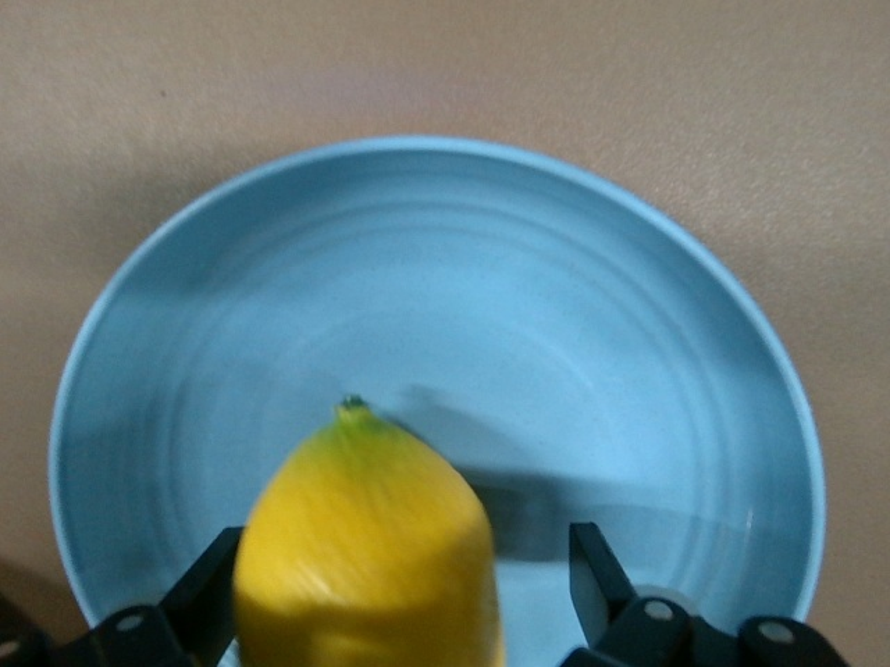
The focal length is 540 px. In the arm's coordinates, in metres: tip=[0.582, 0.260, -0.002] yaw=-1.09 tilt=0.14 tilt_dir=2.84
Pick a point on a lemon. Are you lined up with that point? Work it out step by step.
Lemon: at (366, 562)
Where the gripper would land: (414, 525)
Error right in the image: about 0.000 m
Error up in the image: about 0.025 m, ignoring height (the point only appears below the landing spot because of the viewpoint)
Image right, in the arm's axes = (cos(yaw), sin(yaw)) = (cos(-1.09), sin(-1.09)) = (0.462, -0.887)
Image up, in the arm's axes = (-sin(yaw), cos(yaw)) = (0.887, 0.462)
Move = error right * image right + error up * image up = 0.000 * (0.462, -0.887) + 0.025 * (0.887, 0.462) = (0.022, 0.012) m
Target = tip + move = (0.582, 0.260) + (0.022, 0.012) = (0.604, 0.272) m
Length of the move = sqrt(0.022^2 + 0.012^2) = 0.025 m
Lined up (within 0.02 m)? 0.025 >= 0.02, so no
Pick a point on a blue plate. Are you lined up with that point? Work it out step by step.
Blue plate: at (505, 302)
Where the gripper would land: (414, 525)
Error right in the image: about 0.028 m
Error up in the image: about 0.071 m
Image right, in the arm's axes = (cos(yaw), sin(yaw)) = (cos(-1.09), sin(-1.09)) = (0.462, -0.887)
Image up, in the arm's axes = (-sin(yaw), cos(yaw)) = (0.887, 0.462)
Move = error right * image right + error up * image up = 0.028 * (0.462, -0.887) + 0.071 * (0.887, 0.462) = (0.076, 0.008) m
Target = tip + move = (0.582, 0.260) + (0.076, 0.008) = (0.658, 0.268) m
Length of the move = sqrt(0.076^2 + 0.008^2) = 0.076 m
Lined up (within 0.02 m)? 0.076 >= 0.02, so no
